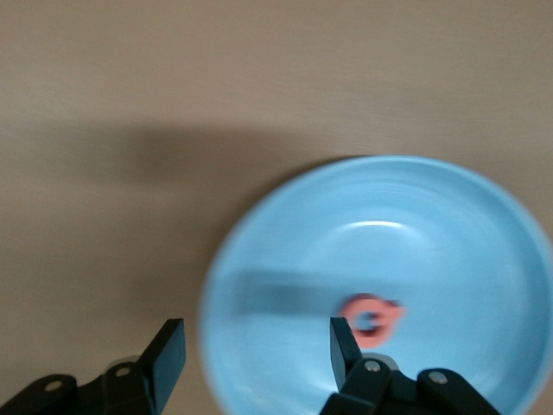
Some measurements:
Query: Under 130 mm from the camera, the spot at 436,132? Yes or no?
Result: No
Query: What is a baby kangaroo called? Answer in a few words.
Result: A joey.
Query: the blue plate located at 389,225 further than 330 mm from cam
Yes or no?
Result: No
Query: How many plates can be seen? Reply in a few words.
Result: Just one plate.
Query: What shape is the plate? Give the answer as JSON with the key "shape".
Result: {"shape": "round"}
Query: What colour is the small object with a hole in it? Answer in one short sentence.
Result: The small object is a pinkish red.
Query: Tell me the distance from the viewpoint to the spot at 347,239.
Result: 195 mm
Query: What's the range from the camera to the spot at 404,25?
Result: 177 mm
